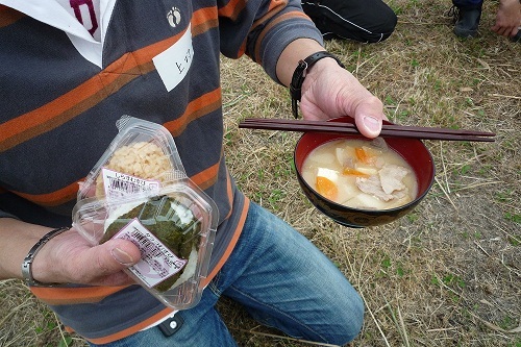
Input: How much length does the chopsticks at pixel (x=353, y=130) have?
[A] 353 mm
[B] 233 mm
Output: B
Input: I'd like to know which is nearer the camera: the green leaf-wrapped rice cake or the chopsticks at pixel (x=353, y=130).
[A] the green leaf-wrapped rice cake
[B] the chopsticks
Output: A
Input: Determine whether the green leaf-wrapped rice cake is wider than 30 mm.
[A] Yes
[B] No
Output: A
